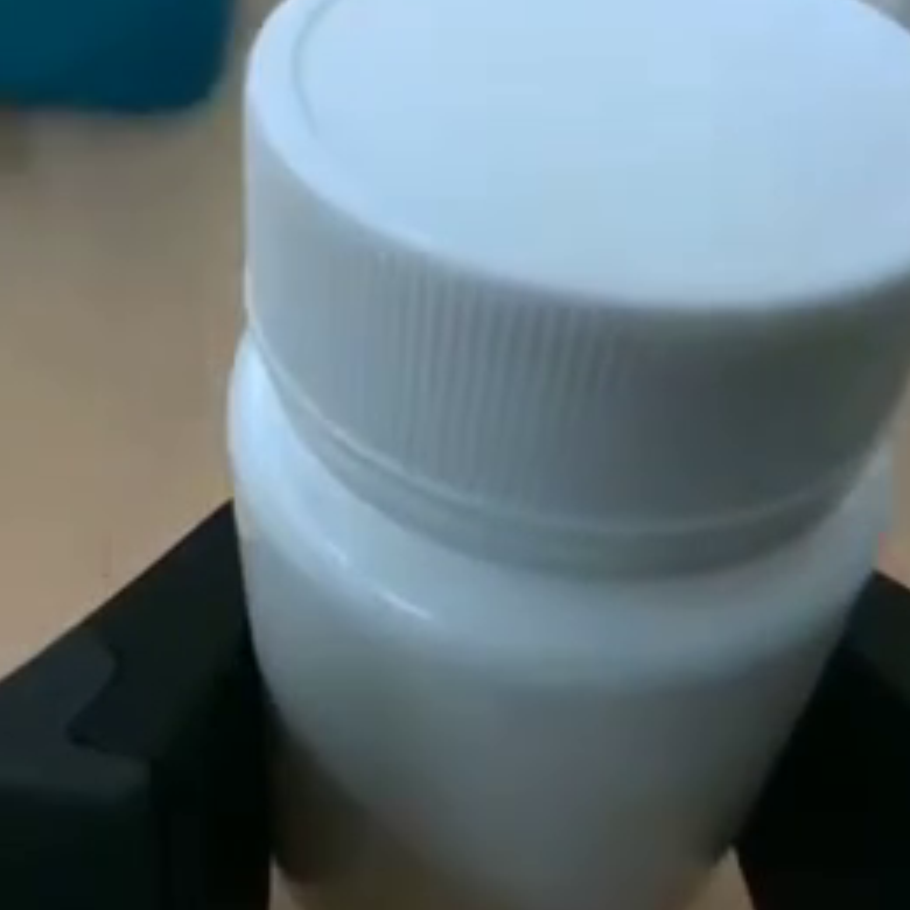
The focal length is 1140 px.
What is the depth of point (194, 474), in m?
0.144
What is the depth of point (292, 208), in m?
0.052
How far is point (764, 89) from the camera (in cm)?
5.6
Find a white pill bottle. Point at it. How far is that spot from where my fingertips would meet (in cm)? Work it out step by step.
Where the fingertips would meet: at (489, 533), depth ≈ 11.0 cm
White pill bottle: at (621, 166), depth ≈ 5.2 cm
Forward = object depth - fingertip depth = 5.2 - 11.0 = -5.8 cm
Right of the fingertips ≈ 0.1 cm
Down from the fingertips ≈ -2.7 cm
Total distance = √(forward² + right² + down²) = √((-5.8)² + 0.1² + (-2.7)²) = 6.4 cm
